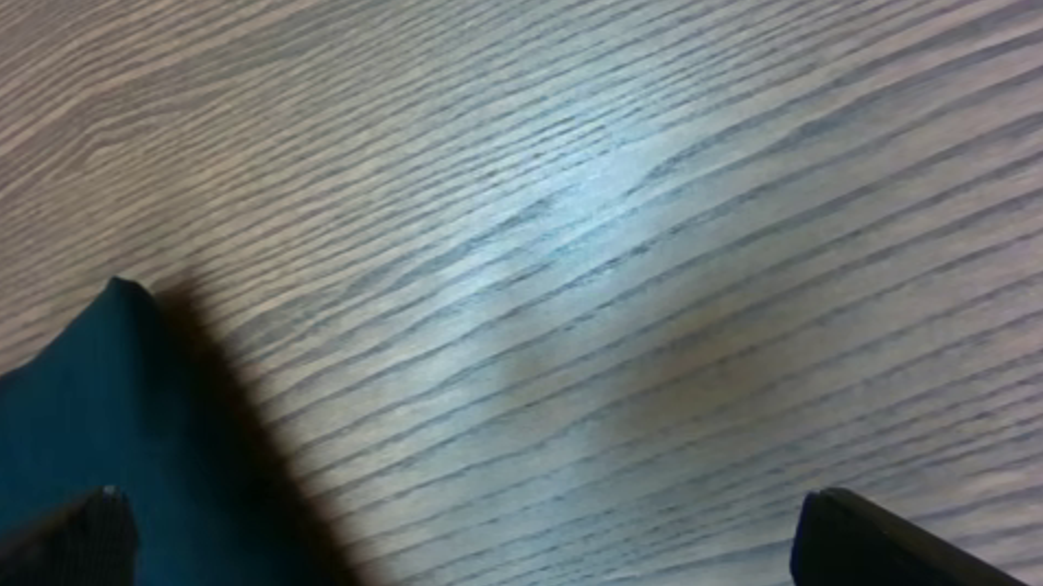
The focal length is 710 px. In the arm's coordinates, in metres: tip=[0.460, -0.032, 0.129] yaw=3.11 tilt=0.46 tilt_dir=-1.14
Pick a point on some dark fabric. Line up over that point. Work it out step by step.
Dark fabric: pixel (99, 418)
Going straight down, the gripper lands at: (558, 367)
Offset right in the picture ~ -0.138 m
Offset up in the picture ~ -0.016 m
Picture right, in the arm's axes = (cos(yaw), sin(yaw)) = (cos(3.11), sin(3.11)) = (-1.000, 0.032)
Picture up, in the arm's axes = (-sin(yaw), cos(yaw)) = (-0.032, -1.000)
Move = offset right * picture right + offset up * picture up = -0.138 * (-1.000, 0.032) + (-0.016) * (-0.032, -1.000) = (0.139, 0.012) m
Goal = tip + move = (0.460, -0.032) + (0.139, 0.012) = (0.599, -0.020) m
Distance to move = sqrt(0.139**2 + 0.012**2) = 0.140 m
Already lined up (within 0.02 m)? 0.140 >= 0.02, so no
